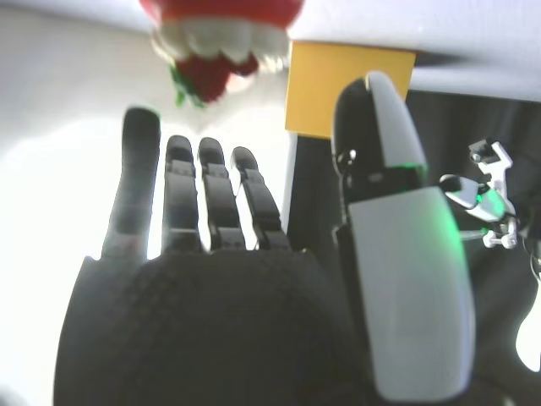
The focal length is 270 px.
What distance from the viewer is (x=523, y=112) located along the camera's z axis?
65.3 centimetres

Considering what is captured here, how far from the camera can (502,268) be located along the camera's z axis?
31.78 inches

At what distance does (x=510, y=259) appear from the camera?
790 mm

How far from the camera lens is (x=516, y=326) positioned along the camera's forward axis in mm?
826

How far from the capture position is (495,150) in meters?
0.387

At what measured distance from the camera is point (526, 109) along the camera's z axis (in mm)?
650

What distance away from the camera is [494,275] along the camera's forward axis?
2.708 ft
